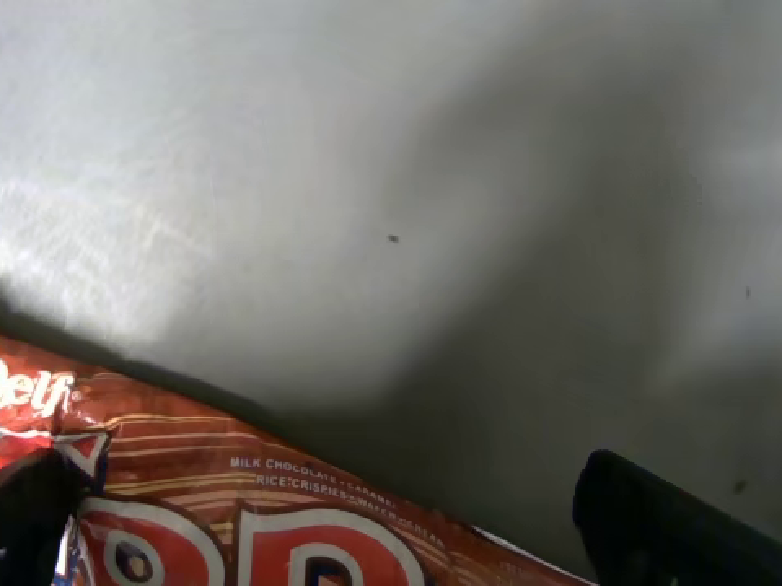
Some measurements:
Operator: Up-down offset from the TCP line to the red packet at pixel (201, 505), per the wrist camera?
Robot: 0.2 cm down
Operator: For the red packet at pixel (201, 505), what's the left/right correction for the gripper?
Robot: 2.0 cm to the left
